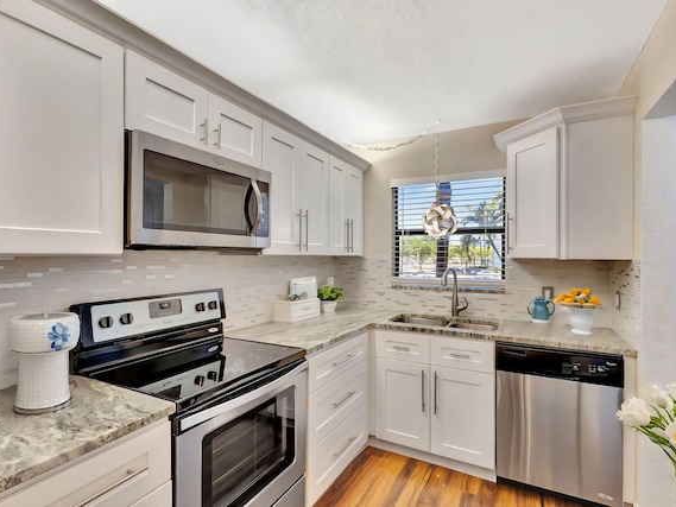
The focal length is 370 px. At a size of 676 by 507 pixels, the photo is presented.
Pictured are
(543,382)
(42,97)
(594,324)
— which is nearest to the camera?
(42,97)

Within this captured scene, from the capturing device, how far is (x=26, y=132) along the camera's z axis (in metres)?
1.11

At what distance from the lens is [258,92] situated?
2372 mm

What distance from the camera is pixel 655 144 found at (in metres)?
1.88

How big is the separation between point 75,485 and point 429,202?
2.95 meters

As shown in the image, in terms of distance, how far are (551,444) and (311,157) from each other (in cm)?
230

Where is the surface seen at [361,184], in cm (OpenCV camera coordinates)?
(22, -64, 345)

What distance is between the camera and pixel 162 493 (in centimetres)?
114

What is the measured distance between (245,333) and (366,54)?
1727mm

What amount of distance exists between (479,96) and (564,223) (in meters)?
0.98

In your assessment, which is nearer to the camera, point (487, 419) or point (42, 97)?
point (42, 97)

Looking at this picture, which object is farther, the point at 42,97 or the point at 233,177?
the point at 233,177

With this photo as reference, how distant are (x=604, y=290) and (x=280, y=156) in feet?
7.68

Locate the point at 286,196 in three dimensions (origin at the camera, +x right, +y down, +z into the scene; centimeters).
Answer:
(-32, -36, 236)

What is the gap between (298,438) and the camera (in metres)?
1.81

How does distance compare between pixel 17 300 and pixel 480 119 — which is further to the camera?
pixel 480 119

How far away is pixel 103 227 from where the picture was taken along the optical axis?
1.32 m

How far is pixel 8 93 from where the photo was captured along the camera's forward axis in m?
1.07

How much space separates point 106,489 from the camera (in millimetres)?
994

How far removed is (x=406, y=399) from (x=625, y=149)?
2.00 metres

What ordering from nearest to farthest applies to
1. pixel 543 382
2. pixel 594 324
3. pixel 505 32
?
pixel 505 32 → pixel 543 382 → pixel 594 324

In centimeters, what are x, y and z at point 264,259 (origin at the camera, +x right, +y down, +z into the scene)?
(-52, 4, 264)

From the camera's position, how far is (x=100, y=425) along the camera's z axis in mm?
1018
